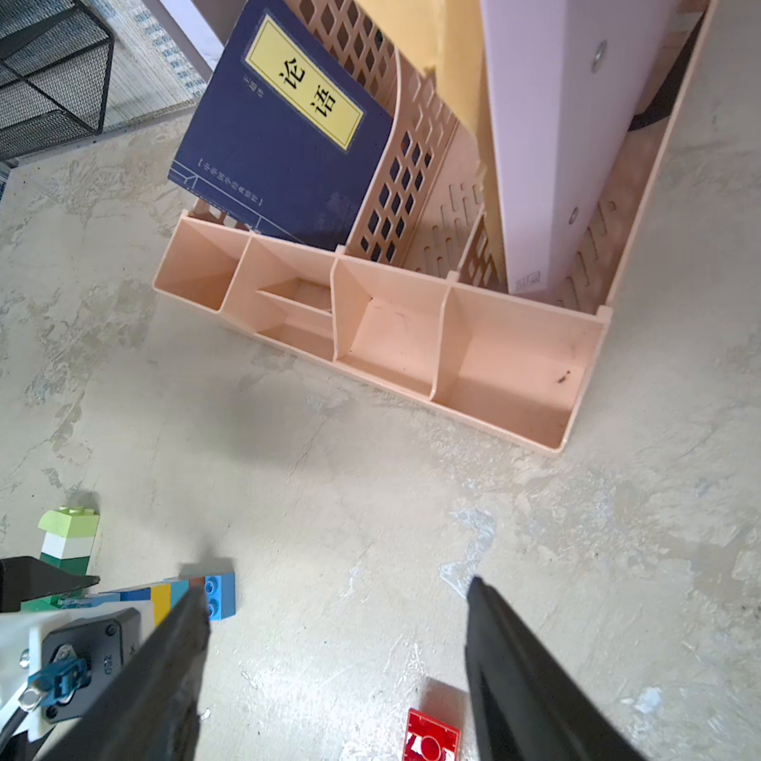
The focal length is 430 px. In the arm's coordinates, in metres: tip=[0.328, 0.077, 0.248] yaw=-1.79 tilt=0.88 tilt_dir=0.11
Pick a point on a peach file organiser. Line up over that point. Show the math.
Peach file organiser: at (394, 343)
Where the gripper would land: (461, 573)
Offset right in the picture ≈ -0.030 m
Offset up in the picture ≈ 0.149 m
Picture right, in the arm's axes = (cos(yaw), sin(yaw)) = (cos(-1.79), sin(-1.79)) = (-0.217, -0.976)
Picture up, in the arm's axes = (-sin(yaw), cos(yaw)) = (0.976, -0.217)
Move = offset right · picture right + offset up · picture up = -0.030 · (-0.217, -0.976) + 0.149 · (0.976, -0.217) = (0.152, -0.003) m
Target = tip + move = (0.328, 0.077) + (0.152, -0.003) = (0.480, 0.074) m
Distance to move = √(0.152² + (-0.003)²) = 0.152 m
Lined up before the move (within 0.02 m)? 0.152 ≥ 0.02, so no
